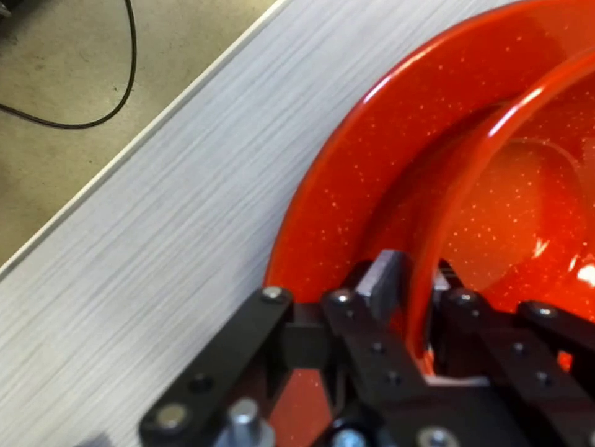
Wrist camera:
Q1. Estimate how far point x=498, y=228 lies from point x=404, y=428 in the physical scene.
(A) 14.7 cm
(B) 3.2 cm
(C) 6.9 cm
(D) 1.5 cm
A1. A

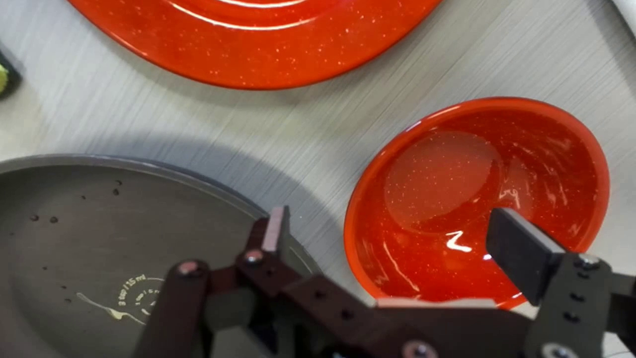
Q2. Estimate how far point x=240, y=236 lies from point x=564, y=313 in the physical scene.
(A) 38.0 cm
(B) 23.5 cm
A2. B

